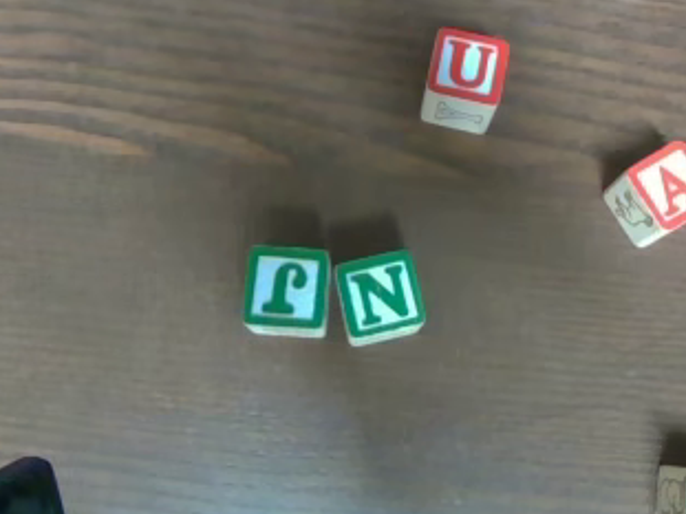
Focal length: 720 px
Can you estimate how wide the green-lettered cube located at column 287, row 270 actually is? It measures about 3 centimeters.
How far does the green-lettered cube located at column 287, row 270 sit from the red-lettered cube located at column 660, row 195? About 15 centimeters, straight-line.
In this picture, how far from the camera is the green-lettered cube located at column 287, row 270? Close to 27 centimeters.
